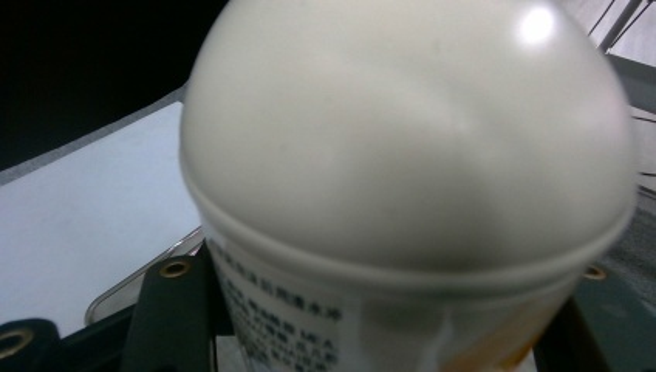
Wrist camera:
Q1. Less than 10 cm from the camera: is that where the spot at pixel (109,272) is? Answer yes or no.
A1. no

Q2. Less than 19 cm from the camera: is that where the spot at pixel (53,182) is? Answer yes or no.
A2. no

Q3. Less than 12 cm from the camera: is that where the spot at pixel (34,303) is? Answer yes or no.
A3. no

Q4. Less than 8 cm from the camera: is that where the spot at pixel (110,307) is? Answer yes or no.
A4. no

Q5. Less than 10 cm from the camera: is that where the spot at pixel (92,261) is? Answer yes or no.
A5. no

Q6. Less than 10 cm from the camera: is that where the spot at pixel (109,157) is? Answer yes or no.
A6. no

